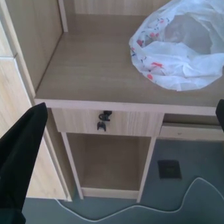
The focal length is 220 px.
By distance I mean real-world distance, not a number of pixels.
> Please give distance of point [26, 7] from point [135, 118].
I'd say 347 millimetres.
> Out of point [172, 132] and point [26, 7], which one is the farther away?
It would be point [172, 132].
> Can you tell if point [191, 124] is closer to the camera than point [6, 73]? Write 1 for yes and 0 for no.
0
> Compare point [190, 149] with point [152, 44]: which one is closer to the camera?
Point [152, 44] sits closer.
